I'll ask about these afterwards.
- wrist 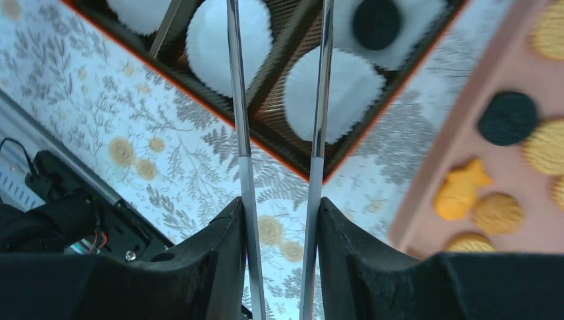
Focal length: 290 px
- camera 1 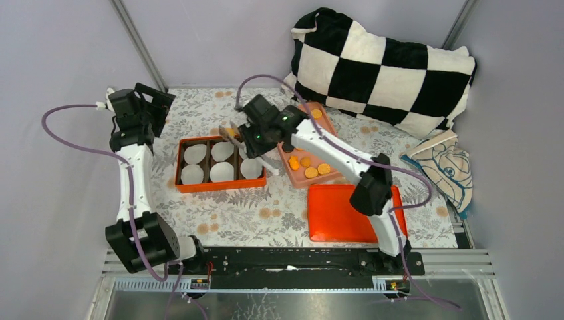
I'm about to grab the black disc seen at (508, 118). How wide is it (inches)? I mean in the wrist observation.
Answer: 1.6 inches
